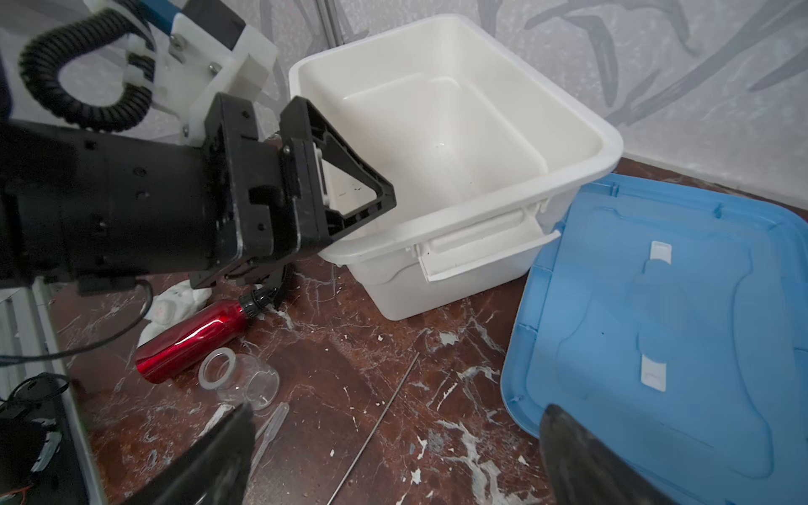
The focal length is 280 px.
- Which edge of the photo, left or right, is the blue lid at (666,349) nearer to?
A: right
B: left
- A
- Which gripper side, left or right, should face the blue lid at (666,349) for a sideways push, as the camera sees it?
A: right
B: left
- A
